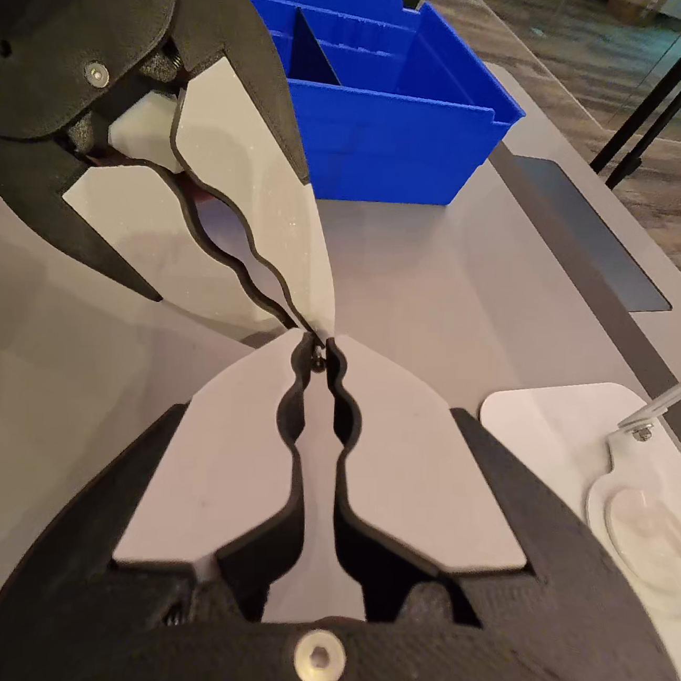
Relative to the camera, the point at <658, 51> sits at a depth of 186.4 inches.
The distance from the point at <671, 337> to the point at <679, 256> is 91.2 inches.
The camera depth at the point at <191, 536> is 2.6 inches.
The camera sees the point at <679, 256> at a depth of 88.8 inches.
The image puts the point at <671, 337> at a depth of 17.2 inches.
In camera coordinates, the point at <457, 403> has a depth of 12.0 inches.
Looking through the camera, the point at <467, 347> is about 13.5 inches away.
Seen from the camera, the point at <494, 574> lies at a depth of 2.5 inches.
